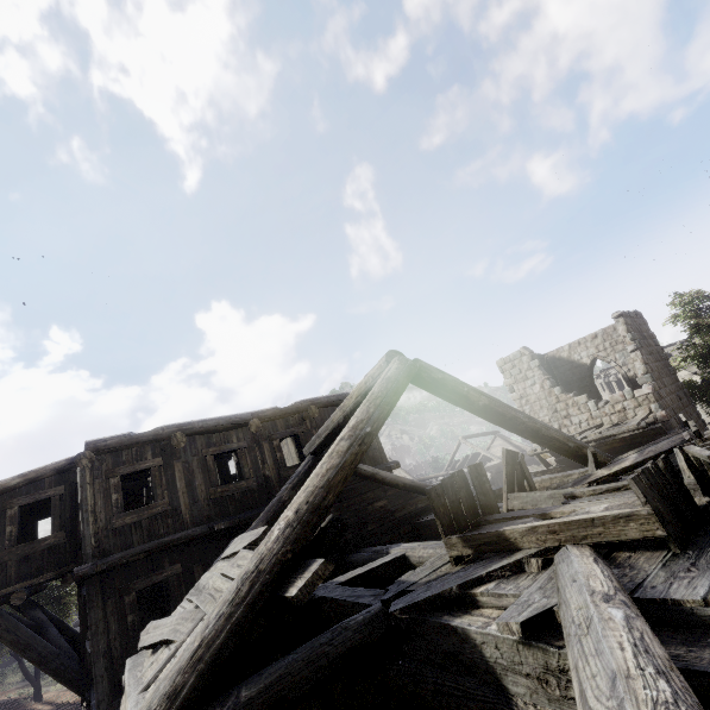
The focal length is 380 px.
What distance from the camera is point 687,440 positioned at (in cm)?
420

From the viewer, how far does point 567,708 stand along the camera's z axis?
2415 mm

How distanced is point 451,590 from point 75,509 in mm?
11518

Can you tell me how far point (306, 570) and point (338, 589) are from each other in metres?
2.32

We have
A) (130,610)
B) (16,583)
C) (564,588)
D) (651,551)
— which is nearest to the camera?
(564,588)

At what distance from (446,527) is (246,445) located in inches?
329

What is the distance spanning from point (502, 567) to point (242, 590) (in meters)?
2.48

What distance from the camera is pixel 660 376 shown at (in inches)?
731

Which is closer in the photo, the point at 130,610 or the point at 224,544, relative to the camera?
the point at 130,610

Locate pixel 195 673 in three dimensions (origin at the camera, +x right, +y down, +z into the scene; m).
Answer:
(-1.34, 2.69, 3.10)

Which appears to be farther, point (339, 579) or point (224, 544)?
point (224, 544)

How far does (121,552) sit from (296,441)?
18.3ft

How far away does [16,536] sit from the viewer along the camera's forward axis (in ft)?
31.6

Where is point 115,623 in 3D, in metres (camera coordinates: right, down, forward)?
(-5.32, 6.00, 8.22)

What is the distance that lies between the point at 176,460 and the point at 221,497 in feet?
5.34

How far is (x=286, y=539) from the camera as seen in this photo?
3.95 meters

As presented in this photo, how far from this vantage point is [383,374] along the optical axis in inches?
235

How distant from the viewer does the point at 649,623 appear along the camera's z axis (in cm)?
233

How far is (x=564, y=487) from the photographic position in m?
5.48

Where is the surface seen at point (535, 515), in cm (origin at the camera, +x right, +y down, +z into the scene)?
(195, 175, 410)

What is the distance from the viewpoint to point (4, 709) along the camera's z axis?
17.2 m

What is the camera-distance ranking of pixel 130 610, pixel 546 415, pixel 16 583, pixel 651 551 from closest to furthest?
pixel 651 551, pixel 130 610, pixel 16 583, pixel 546 415

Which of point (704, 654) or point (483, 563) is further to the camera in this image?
point (483, 563)
